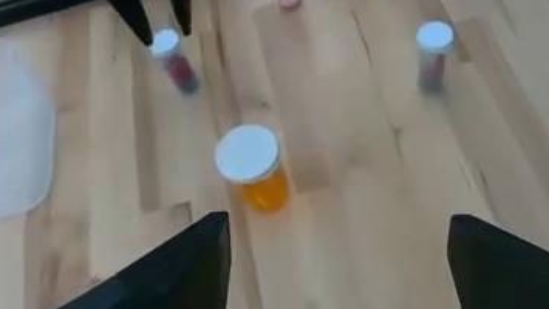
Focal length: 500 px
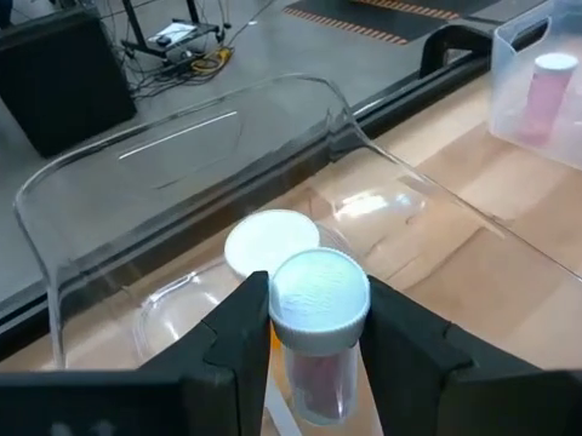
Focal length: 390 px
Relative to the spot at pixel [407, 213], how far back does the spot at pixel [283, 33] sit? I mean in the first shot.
around 11.1 cm
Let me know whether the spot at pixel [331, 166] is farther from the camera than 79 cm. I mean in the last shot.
no
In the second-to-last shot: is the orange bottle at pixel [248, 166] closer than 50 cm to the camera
yes
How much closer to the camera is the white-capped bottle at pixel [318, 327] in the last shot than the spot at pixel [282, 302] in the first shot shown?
27.4 cm
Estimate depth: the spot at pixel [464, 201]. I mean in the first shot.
around 36.8 cm
